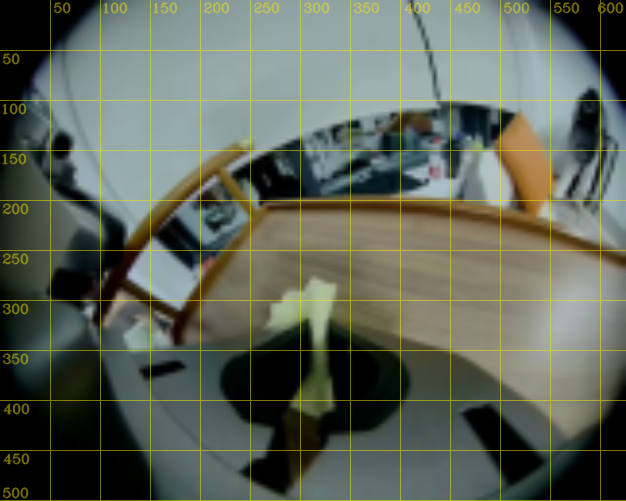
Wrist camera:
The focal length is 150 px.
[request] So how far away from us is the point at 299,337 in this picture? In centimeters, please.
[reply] 8.3
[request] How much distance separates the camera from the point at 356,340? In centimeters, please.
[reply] 7.2
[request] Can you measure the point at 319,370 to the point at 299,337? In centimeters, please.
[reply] 4.0
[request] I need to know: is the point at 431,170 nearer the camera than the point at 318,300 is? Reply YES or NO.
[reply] NO
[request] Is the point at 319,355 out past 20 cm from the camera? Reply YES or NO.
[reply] NO
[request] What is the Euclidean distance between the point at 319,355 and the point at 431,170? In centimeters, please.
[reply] 90.4
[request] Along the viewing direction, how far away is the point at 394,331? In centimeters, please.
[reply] 8.8
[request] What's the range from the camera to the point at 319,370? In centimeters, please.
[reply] 9.3
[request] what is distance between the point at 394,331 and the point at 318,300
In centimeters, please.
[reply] 5.8
